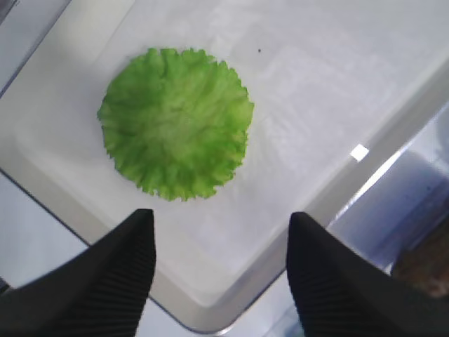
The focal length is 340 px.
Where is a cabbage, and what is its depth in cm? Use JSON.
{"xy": [175, 112], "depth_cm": 26.3}
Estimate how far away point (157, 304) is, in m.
0.282
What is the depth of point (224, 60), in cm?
27.2
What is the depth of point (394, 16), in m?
0.257
